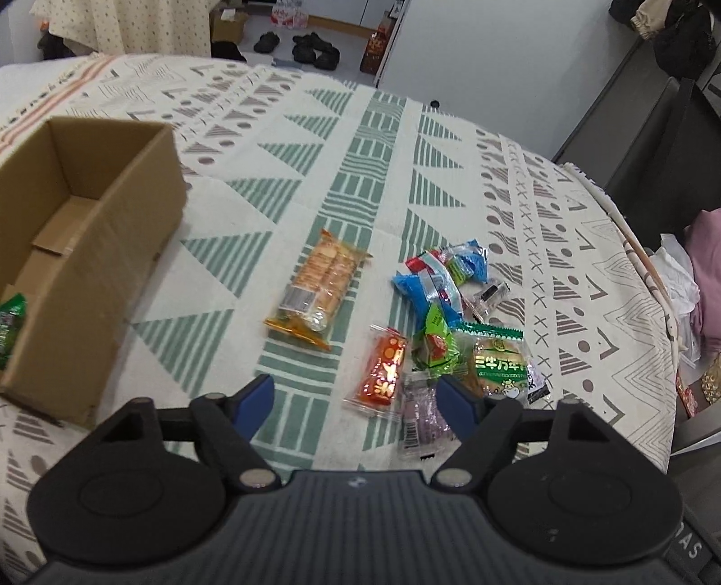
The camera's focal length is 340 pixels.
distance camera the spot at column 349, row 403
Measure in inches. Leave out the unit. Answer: 8.5
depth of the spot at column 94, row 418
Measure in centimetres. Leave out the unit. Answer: 15.9
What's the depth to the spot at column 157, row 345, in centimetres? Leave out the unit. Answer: 20.1
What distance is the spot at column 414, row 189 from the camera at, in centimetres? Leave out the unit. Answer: 35.3
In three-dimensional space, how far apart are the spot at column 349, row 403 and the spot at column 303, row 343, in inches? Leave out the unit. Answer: 2.1
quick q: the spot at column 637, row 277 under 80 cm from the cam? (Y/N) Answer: Y.
